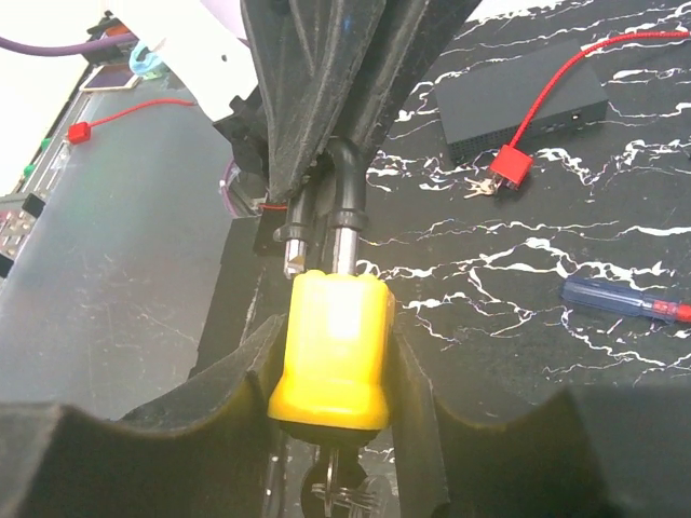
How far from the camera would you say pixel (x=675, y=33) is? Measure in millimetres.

494mm

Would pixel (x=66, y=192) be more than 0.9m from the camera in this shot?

no

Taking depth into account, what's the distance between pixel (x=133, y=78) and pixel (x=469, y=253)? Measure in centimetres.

72.7cm

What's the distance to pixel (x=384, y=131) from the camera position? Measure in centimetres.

13.5cm

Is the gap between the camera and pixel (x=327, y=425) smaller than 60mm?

no

